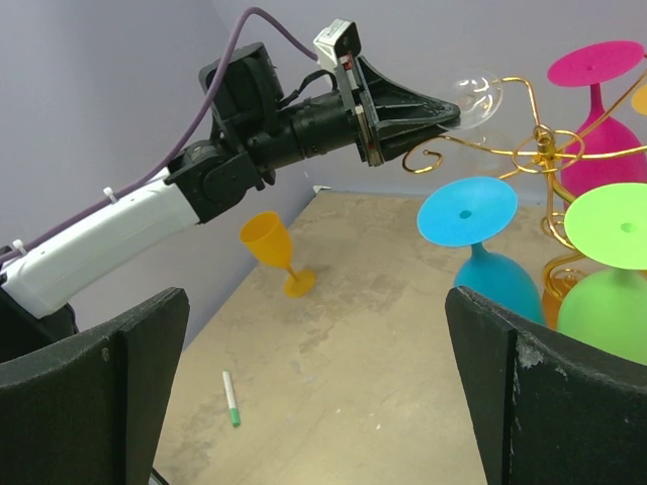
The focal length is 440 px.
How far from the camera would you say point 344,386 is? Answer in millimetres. roughly 680 mm
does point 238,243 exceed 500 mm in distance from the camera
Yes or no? yes
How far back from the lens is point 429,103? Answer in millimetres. roughly 419 mm
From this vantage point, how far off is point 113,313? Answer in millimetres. roughly 837 mm
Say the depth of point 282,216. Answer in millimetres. roughly 1117 mm
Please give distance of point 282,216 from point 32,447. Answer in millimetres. roughly 1054 mm
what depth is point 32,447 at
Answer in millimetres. roughly 69 mm
